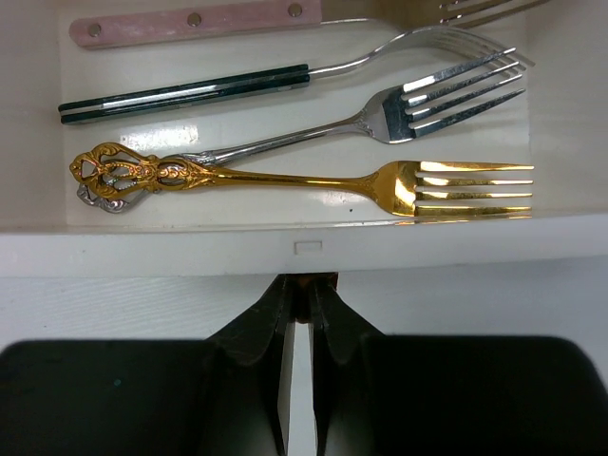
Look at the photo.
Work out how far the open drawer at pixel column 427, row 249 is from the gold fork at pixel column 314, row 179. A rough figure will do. about 75 millimeters
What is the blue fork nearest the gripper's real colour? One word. Gold
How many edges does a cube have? Twelve edges
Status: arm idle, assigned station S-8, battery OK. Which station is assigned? Station S-8
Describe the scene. Four forks lie in a white container, with their tines pointing right. One has a pink handle, one a dark green handle, and the other two are ornate, one silver and one gold. A black gripper is visible at the bottom.
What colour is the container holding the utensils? The container is white.
